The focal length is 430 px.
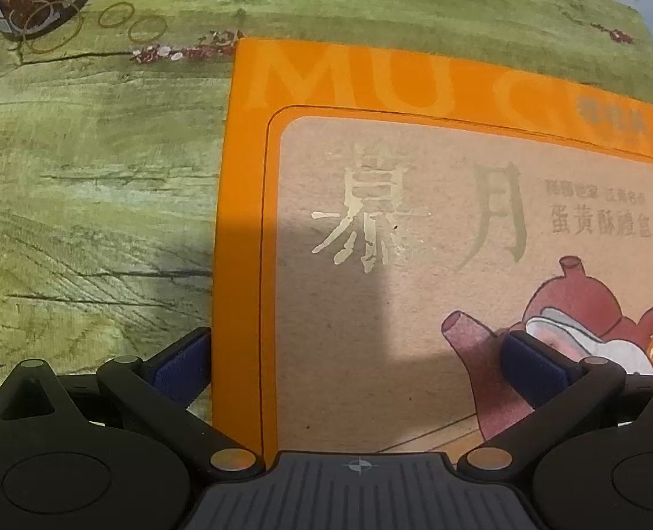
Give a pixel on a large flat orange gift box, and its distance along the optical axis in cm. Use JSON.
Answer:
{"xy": [476, 228], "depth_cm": 15.3}

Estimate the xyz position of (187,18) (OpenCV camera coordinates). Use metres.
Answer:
(-0.108, -0.181, 0.277)

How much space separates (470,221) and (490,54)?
22.5cm

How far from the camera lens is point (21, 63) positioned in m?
0.253

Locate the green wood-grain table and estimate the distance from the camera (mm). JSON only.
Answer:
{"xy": [42, 198], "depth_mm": 228}

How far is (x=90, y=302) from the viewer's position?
217 millimetres

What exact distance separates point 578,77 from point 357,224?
0.304 m

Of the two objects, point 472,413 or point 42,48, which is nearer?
point 472,413

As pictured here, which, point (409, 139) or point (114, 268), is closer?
point (409, 139)

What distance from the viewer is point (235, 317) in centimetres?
13.5

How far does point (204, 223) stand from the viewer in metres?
0.237

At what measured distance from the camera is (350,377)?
0.133m

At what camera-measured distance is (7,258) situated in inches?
8.49

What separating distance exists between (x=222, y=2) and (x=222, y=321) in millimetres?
270

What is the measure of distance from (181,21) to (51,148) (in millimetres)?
133

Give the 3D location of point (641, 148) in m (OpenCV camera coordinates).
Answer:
(0.158, -0.056, 0.171)

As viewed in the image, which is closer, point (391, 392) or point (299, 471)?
point (299, 471)

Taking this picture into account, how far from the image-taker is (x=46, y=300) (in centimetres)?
21.3

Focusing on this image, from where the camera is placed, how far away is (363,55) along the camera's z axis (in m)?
0.160
